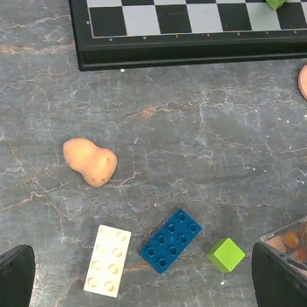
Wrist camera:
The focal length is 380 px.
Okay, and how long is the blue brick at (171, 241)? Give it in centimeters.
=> I make the blue brick at (171, 241) about 6.4 cm.
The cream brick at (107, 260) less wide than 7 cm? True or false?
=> True.
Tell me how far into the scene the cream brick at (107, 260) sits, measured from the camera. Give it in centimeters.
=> Estimated at 35.7 cm.
